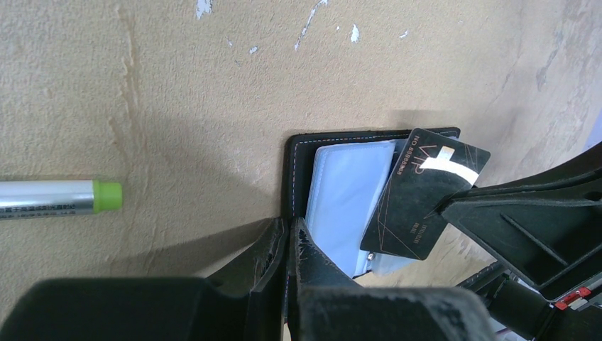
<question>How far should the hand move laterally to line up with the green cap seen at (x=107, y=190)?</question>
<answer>left by 5.3 cm</answer>
